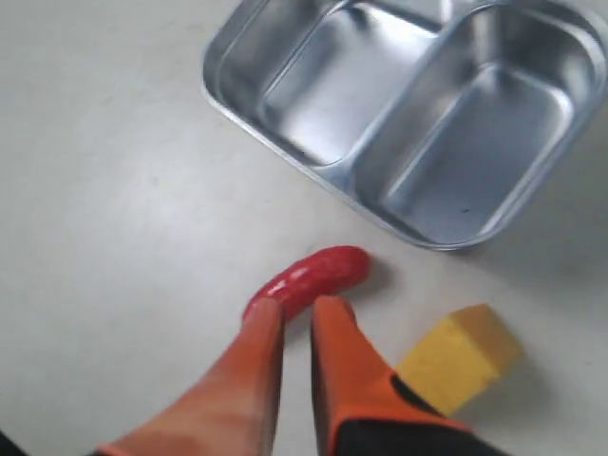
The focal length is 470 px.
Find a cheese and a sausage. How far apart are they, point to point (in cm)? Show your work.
Cheese: pixel (457, 359), depth ≈ 22.5 cm
Sausage: pixel (318, 274), depth ≈ 27.7 cm
Gap in the image plane ≈ 7.2 cm
Depth gap = 27.7 - 22.5 = 5.2 cm
Total distance = √(gap in the image plane² + depth gap²) = √(7.2² + 5.2²) = 8.9 cm
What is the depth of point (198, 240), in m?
0.350
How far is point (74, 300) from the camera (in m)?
0.380
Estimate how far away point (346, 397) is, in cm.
7.4
